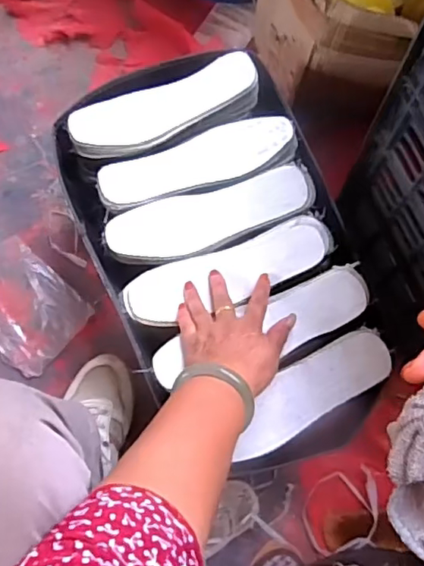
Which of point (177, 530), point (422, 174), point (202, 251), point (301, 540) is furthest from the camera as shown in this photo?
point (301, 540)

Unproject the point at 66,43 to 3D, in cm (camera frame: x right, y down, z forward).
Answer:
(-23.5, -38.8, 91.1)

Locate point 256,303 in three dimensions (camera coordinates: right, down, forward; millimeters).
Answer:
(47, 22, 577)

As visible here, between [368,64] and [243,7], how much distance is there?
371mm

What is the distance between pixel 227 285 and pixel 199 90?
24.4 centimetres

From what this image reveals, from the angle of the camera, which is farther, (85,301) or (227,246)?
(85,301)

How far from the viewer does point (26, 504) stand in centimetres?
32.2

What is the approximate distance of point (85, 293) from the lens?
79.5 cm

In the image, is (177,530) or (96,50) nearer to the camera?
(177,530)

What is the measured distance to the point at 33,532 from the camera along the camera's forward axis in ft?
1.06

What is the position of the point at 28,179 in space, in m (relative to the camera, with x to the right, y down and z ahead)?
(-0.273, -0.154, 0.840)

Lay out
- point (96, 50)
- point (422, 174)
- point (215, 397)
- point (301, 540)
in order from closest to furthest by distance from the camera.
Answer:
1. point (215, 397)
2. point (422, 174)
3. point (301, 540)
4. point (96, 50)

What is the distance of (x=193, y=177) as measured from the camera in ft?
2.13

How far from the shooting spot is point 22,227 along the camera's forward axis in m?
0.82

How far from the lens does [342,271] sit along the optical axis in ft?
1.95

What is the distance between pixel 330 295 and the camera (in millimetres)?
592

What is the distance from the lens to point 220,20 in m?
0.91

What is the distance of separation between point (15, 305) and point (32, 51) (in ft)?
1.38

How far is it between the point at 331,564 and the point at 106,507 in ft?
1.55

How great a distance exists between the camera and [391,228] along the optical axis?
0.67 meters

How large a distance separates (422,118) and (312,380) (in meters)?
0.28

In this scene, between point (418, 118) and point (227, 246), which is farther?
point (227, 246)

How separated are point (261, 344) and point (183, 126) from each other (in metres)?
0.29
